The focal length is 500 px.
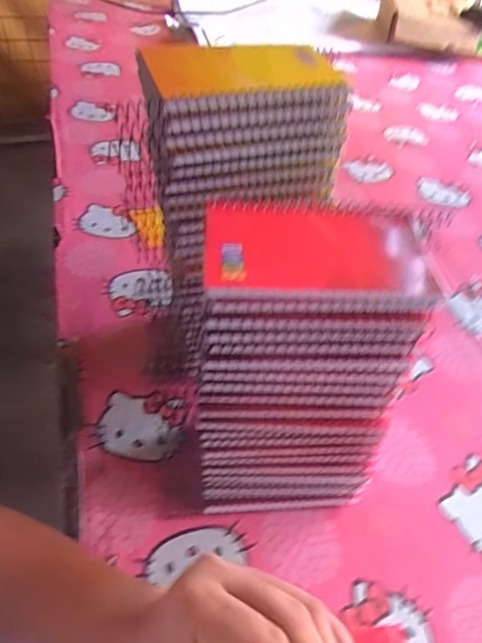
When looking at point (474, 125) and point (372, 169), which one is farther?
point (474, 125)

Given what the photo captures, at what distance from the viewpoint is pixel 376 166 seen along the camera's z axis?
0.83 meters

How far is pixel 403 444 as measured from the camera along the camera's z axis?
18.55 inches

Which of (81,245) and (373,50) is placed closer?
(81,245)

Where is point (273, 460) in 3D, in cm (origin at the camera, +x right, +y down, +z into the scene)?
(2.4, 10.3, 36.9)

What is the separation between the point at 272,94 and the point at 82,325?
336 mm

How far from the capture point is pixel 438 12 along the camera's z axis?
117.4 cm

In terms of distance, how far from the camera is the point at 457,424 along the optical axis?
494 mm

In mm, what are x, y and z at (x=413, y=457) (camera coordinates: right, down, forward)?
(161, 127, 463)

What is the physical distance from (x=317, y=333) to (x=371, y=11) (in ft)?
5.36

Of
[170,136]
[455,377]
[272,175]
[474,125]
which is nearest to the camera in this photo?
[170,136]

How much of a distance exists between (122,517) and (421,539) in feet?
0.81

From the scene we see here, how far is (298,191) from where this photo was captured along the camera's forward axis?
14.93 inches

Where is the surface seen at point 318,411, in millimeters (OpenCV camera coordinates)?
(52, 61, 333)

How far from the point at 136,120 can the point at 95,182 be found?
0.47m

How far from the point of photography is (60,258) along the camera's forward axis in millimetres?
615

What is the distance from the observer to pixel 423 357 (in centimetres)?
55.0

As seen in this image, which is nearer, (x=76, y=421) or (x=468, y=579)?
(x=468, y=579)

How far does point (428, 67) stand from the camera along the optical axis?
3.664 ft

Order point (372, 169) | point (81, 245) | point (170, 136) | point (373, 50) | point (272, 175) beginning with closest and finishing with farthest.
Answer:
point (170, 136)
point (272, 175)
point (81, 245)
point (372, 169)
point (373, 50)

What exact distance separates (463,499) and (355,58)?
1028 mm

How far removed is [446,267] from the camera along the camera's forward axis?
644mm

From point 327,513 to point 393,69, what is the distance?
102.8cm
